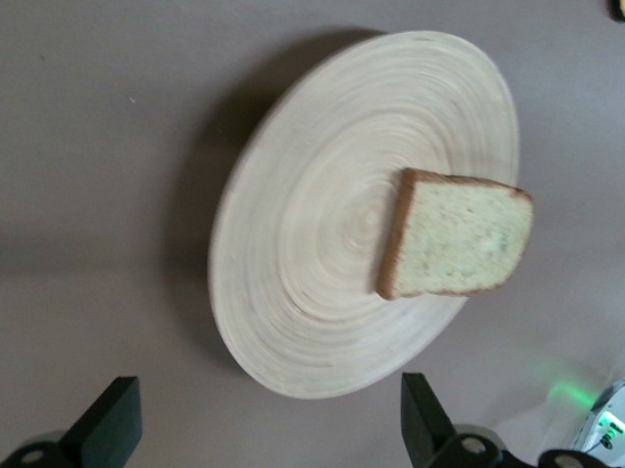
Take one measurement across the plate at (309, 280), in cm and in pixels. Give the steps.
Physical size ≈ 28.8 cm
Edge pixels: (283, 395), (432, 32)
Size in the image = √((432 - 283)² + (395 - 32)²) = 392 px
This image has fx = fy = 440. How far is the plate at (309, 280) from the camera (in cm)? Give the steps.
Depth = focal length · physical size / size in the image = 440 · 28.8 / 392 = 32.3 cm
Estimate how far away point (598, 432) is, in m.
1.062
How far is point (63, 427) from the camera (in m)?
0.300
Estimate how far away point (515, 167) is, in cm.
40.7
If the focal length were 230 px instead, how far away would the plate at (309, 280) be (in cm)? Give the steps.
Depth = focal length · physical size / size in the image = 230 · 28.8 / 392 = 16.9 cm
